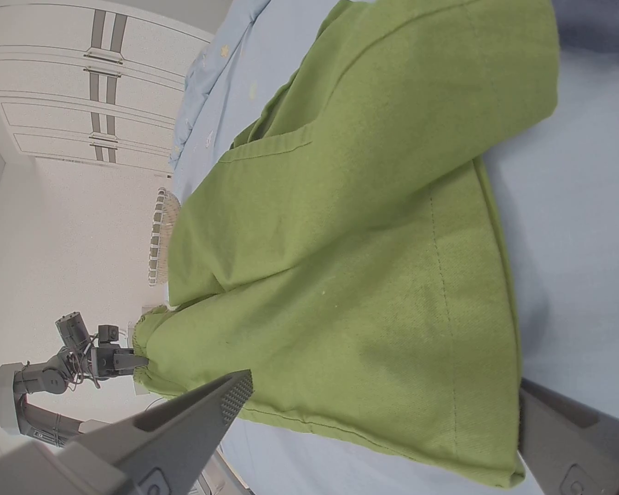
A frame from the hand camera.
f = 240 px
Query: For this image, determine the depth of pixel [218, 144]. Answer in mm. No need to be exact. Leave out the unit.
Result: 409
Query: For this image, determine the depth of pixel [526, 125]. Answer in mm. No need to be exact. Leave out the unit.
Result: 59
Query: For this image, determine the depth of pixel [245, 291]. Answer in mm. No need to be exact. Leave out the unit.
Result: 157
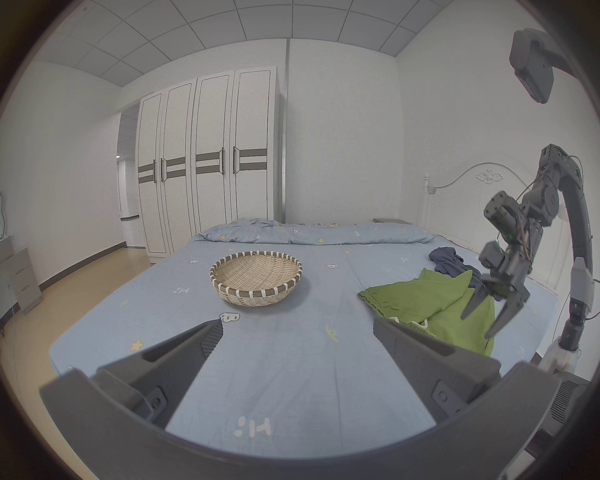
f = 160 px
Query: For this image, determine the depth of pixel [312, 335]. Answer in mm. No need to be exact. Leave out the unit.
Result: 321
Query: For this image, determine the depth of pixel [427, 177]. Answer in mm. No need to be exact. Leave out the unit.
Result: 1331
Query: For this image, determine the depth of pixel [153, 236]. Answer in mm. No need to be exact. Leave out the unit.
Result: 1429
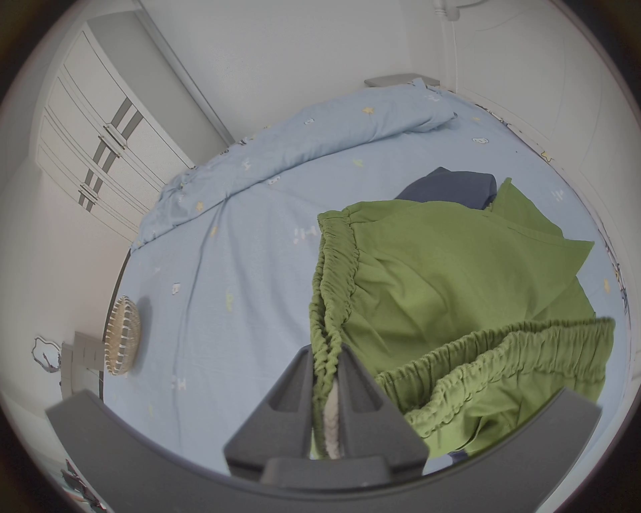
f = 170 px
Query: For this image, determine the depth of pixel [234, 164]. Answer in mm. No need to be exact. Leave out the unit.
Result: 493
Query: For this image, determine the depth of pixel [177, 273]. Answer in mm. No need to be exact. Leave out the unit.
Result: 424
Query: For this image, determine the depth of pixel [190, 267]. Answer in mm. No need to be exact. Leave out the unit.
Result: 412
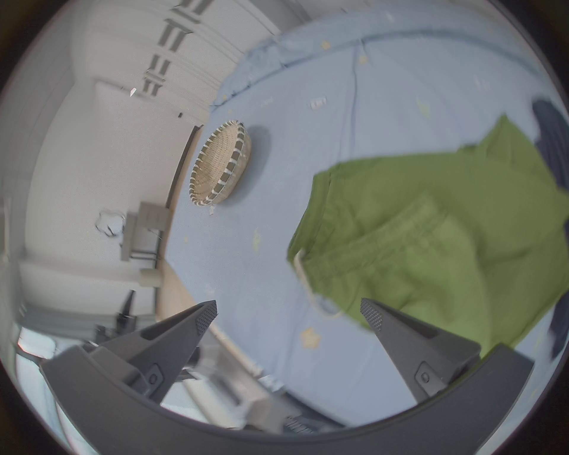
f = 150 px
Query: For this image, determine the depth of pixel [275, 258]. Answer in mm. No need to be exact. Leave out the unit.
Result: 296
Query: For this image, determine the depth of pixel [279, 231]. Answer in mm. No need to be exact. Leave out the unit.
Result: 301
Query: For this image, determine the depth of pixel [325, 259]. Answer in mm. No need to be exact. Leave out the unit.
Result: 187
